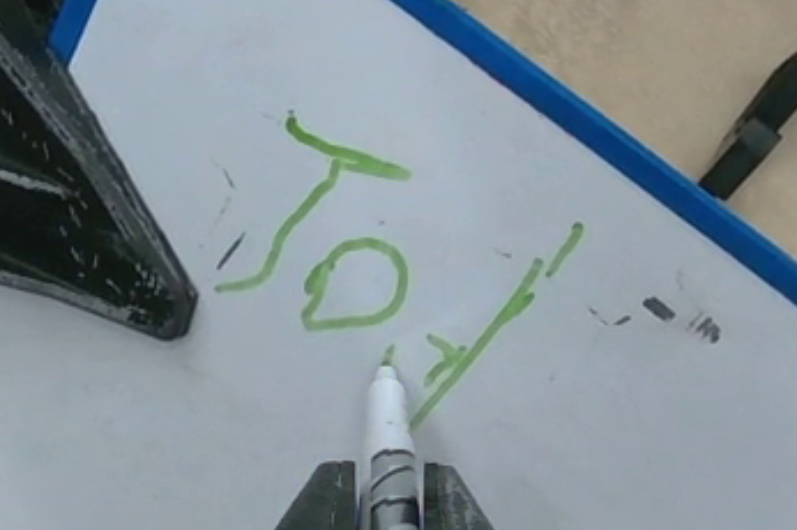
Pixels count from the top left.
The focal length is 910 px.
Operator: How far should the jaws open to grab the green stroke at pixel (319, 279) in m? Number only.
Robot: 0.021
